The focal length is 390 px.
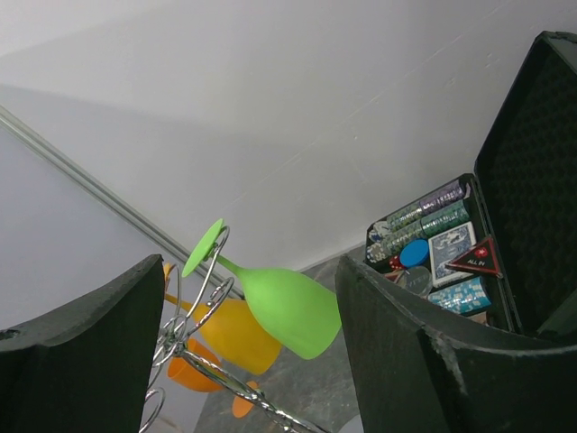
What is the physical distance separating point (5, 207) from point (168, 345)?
70.3 centimetres

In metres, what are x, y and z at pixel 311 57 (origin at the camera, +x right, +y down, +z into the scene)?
(0.035, -0.256, 0.631)

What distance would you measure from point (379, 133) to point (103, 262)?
2.306 feet

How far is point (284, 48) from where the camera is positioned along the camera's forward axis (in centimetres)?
63.0

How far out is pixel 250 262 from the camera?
1037 millimetres

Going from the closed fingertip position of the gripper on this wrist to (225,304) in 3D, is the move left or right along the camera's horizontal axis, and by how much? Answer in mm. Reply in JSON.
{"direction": "left", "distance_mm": 65}

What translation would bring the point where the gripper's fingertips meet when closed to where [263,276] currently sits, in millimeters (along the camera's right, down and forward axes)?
(-13, 47, 271)

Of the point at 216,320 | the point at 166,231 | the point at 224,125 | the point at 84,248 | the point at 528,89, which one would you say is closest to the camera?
the point at 216,320

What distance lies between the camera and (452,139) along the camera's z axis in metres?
0.668

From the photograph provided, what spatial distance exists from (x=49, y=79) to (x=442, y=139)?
792 millimetres

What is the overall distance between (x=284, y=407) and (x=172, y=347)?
394 mm

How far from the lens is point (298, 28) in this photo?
60.6cm

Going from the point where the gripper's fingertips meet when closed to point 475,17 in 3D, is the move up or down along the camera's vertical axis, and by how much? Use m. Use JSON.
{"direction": "up", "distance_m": 0.283}

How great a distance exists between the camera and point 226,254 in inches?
40.88

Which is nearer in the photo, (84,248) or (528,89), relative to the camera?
(528,89)

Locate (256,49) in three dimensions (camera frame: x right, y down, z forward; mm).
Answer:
(-54, -277, 643)

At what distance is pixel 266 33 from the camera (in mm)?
623

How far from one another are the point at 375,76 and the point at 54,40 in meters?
0.613

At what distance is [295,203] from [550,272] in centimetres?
50.7

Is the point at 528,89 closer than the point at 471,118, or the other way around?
the point at 528,89

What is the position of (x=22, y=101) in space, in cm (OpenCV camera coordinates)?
(-61.6, -26.7, 84.7)

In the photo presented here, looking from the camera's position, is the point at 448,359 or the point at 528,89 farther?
the point at 528,89

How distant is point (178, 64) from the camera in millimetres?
695

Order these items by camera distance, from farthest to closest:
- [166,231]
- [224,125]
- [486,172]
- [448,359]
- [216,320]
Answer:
[166,231] > [224,125] > [486,172] > [216,320] > [448,359]

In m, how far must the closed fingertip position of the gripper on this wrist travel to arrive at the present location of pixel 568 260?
0.380

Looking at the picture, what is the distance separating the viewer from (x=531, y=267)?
0.455 meters

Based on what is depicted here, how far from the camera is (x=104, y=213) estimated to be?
973 mm
